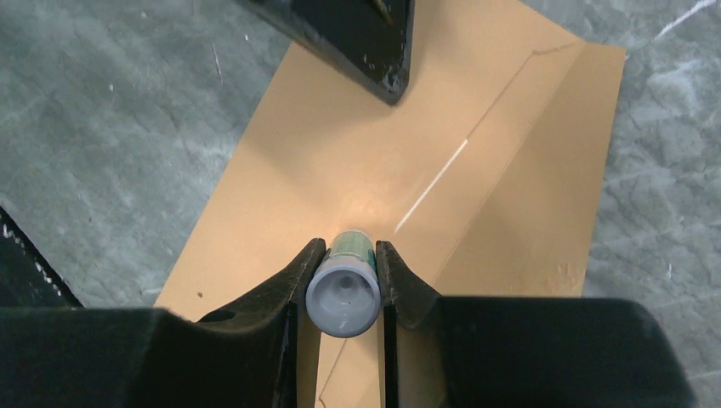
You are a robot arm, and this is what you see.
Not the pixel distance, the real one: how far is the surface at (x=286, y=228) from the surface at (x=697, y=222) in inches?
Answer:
7.4
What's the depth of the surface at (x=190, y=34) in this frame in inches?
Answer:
6.5
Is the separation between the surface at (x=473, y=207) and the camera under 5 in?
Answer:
nope
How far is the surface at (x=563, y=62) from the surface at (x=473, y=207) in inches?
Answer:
2.9
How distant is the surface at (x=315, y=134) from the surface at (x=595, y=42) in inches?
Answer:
5.1
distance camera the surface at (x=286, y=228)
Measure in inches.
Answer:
6.8
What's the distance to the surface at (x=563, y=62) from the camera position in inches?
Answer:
6.3
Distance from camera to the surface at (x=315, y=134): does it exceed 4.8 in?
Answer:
yep
